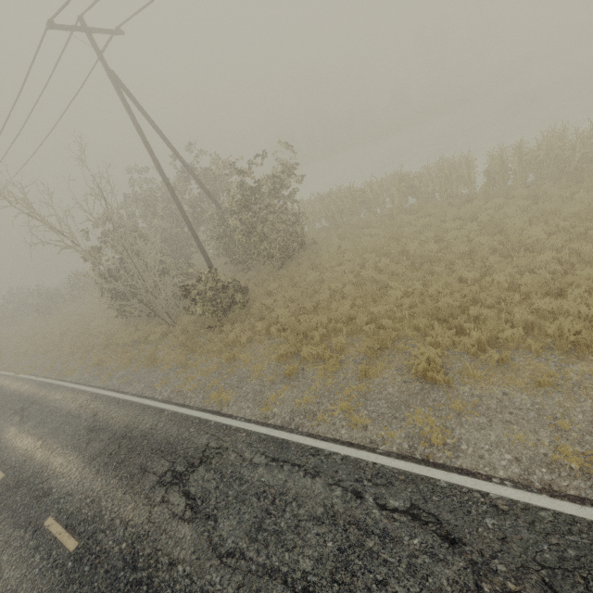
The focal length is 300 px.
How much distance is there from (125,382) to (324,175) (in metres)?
32.7

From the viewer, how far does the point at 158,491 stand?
7.03 meters

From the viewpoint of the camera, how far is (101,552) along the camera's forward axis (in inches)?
248

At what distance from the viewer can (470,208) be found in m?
12.7

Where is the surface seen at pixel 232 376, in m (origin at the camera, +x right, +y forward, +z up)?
(-2.18, 10.02, -2.71)

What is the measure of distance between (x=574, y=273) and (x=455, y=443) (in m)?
5.96

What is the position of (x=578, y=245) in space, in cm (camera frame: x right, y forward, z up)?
(825, 867, 150)

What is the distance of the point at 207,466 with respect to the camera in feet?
23.4

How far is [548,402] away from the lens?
220 inches

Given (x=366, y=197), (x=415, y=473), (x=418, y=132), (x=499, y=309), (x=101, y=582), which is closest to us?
(x=415, y=473)

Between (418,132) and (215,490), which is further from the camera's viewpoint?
(418,132)

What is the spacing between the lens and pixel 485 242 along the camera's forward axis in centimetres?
1049

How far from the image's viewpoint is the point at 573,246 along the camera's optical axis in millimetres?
8750

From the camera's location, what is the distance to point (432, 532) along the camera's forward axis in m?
4.53

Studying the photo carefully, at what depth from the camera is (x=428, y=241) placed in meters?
12.3

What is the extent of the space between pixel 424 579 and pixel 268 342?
25.2ft

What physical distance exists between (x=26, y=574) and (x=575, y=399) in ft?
39.2

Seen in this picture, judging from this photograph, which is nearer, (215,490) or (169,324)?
(215,490)

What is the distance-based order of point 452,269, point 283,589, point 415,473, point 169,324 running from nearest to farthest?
point 283,589 → point 415,473 → point 452,269 → point 169,324

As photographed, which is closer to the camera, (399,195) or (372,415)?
(372,415)
